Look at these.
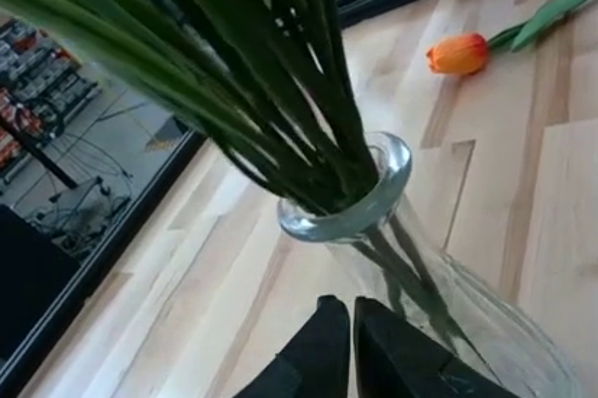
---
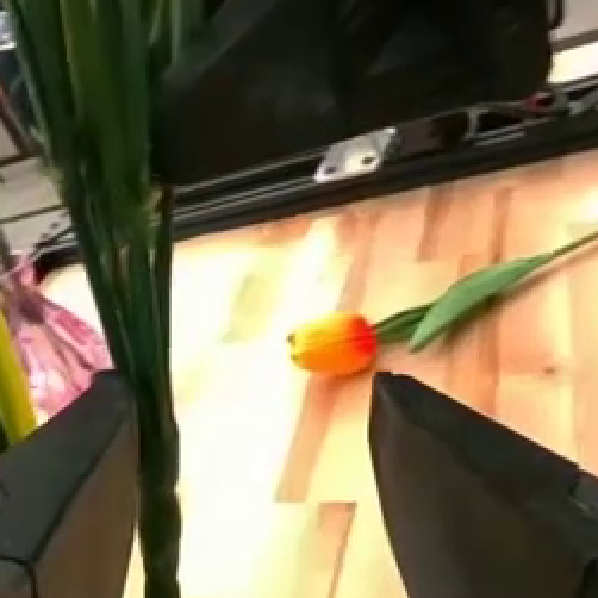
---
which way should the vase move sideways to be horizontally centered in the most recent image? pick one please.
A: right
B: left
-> A
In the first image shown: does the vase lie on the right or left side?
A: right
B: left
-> A
